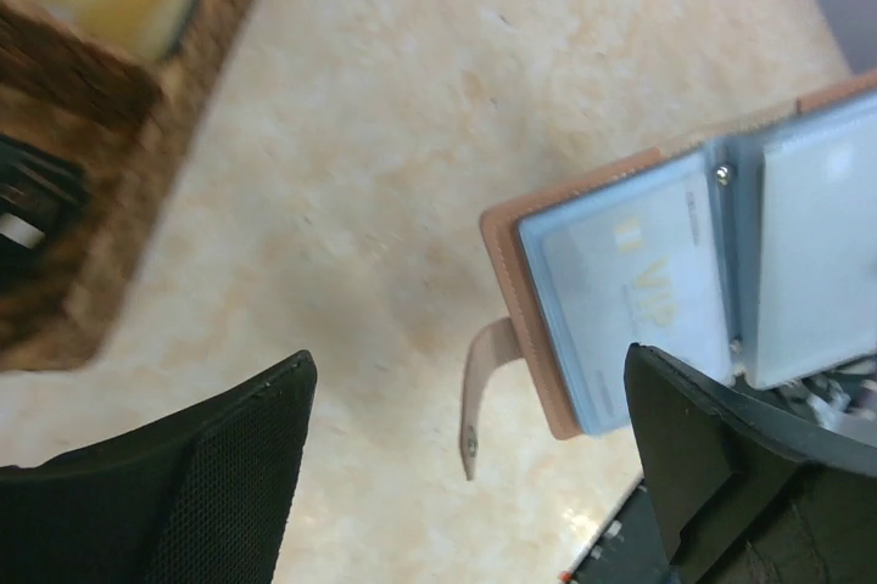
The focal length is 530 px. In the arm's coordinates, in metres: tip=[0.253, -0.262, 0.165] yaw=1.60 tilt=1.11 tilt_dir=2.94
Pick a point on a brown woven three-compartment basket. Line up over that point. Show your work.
Brown woven three-compartment basket: at (105, 110)
Going straight down, the gripper lands at: (361, 374)
Error right in the picture ~ -0.121 m
Error up in the picture ~ 0.106 m
Picture right, in the arm's axes = (cos(yaw), sin(yaw)) = (cos(1.60), sin(1.60)) = (-0.029, 1.000)
Picture up, in the arm's axes = (-sin(yaw), cos(yaw)) = (-1.000, -0.029)
Move = error right * picture right + error up * picture up = -0.121 * (-0.029, 1.000) + 0.106 * (-1.000, -0.029) = (-0.102, -0.124) m
Goal = tip + move = (0.253, -0.262) + (-0.102, -0.124) = (0.151, -0.386) m
Distance to move = sqrt((-0.102)**2 + (-0.124)**2) = 0.161 m
Lined up before moving (within 0.02 m)? 0.161 >= 0.02, so no
